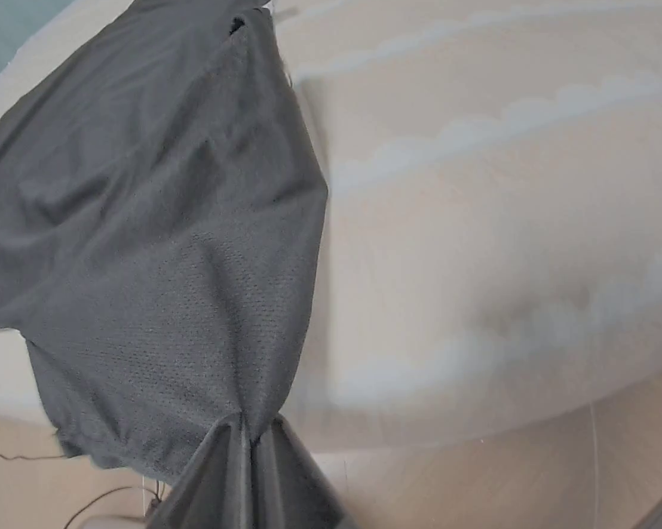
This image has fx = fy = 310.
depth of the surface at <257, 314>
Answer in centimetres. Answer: 10cm or so.
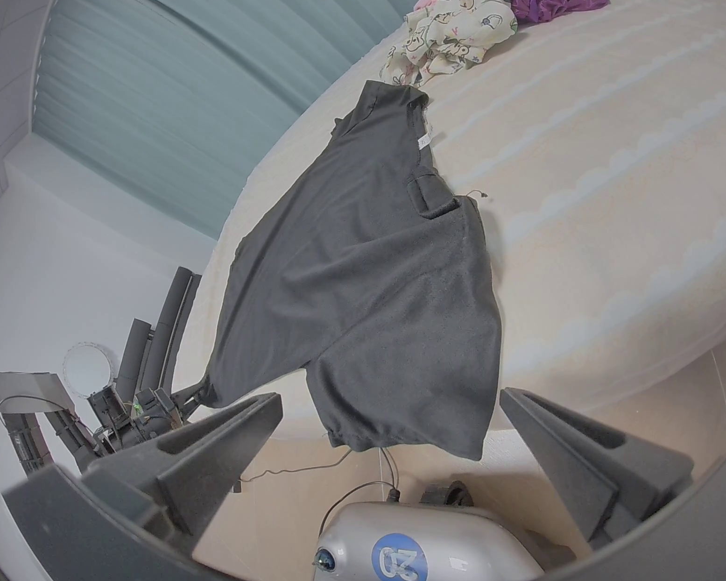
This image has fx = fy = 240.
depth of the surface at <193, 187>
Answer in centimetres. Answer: 187cm or so.
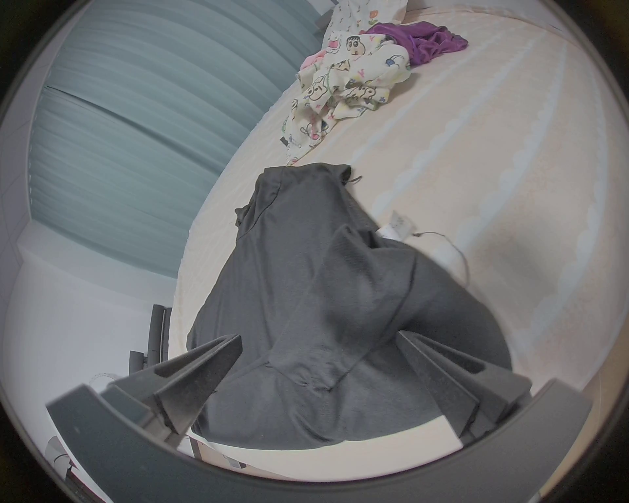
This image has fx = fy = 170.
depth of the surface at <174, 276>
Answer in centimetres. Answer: 205cm or so.
